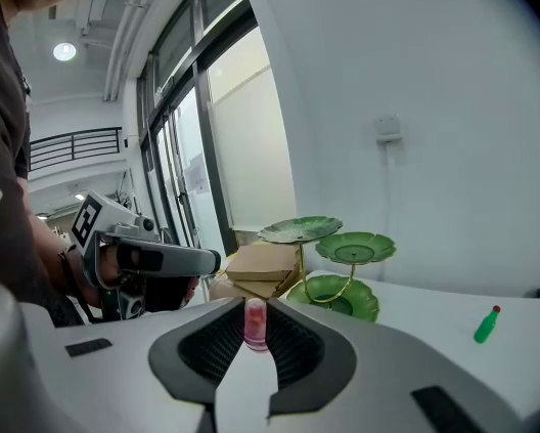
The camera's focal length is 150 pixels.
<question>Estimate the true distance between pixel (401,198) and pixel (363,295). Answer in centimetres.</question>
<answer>Around 34.4 centimetres.</answer>
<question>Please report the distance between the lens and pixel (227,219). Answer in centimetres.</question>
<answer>Around 153.0 centimetres.</answer>
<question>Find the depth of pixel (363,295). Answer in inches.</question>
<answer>Around 14.7 inches.</answer>
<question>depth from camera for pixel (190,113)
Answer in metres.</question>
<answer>Around 1.494 metres.</answer>
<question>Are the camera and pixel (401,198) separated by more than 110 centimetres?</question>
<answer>No.</answer>
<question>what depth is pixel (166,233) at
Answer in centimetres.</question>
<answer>Around 298.2 centimetres.</answer>
